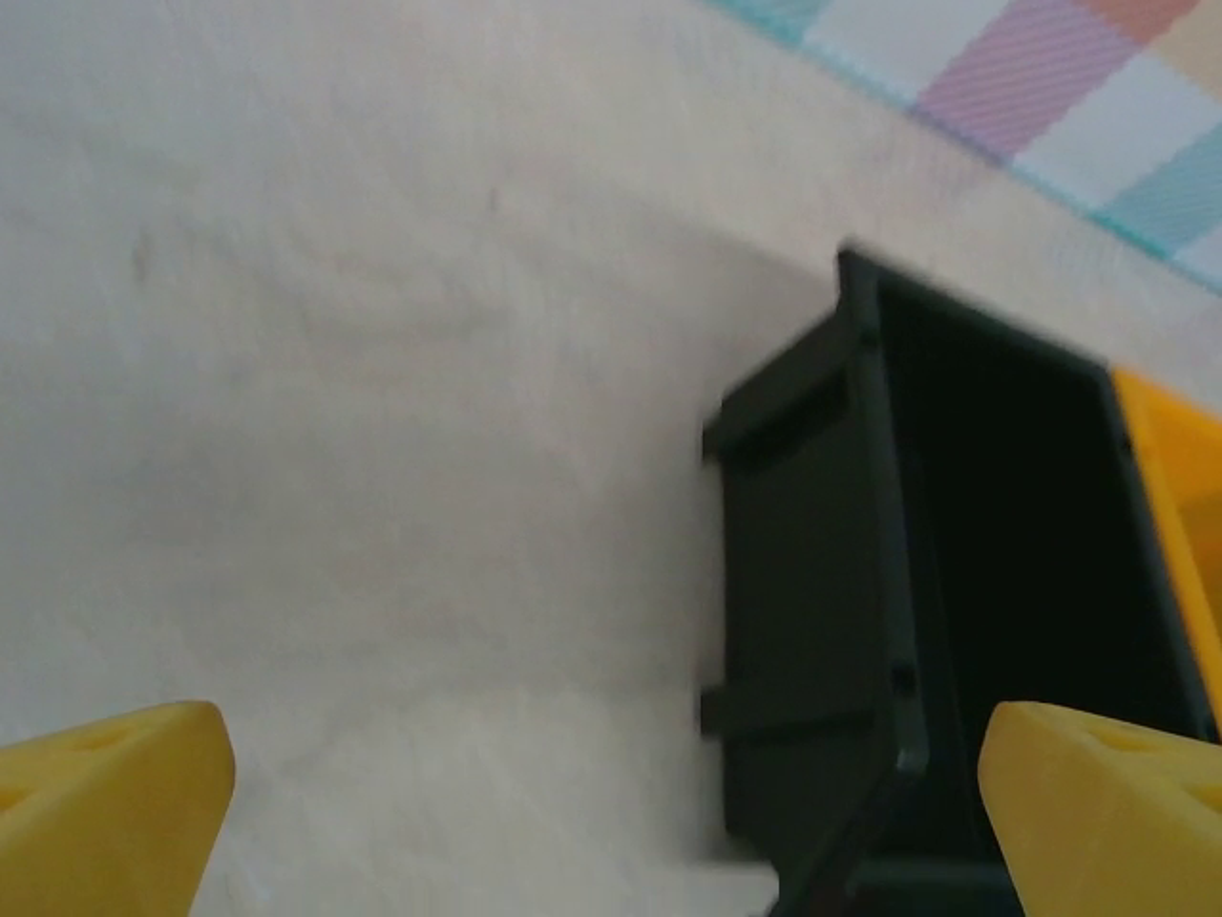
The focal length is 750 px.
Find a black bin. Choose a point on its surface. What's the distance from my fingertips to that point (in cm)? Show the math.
Where the fingertips would meet: at (606, 744), depth ≈ 9.3 cm
Black bin: at (823, 572), depth ≈ 19.7 cm
Forward = object depth − fingertip depth = 19.7 − 9.3 = 10.4 cm
Right of the fingertips ≈ 5.8 cm
Down from the fingertips ≈ -0.6 cm
Distance = √(forward² + right² + down²) = √(10.4² + 5.8² + (-0.6)²) = 11.9 cm
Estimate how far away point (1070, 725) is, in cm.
8.1
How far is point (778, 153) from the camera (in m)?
0.36
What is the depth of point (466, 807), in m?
0.19
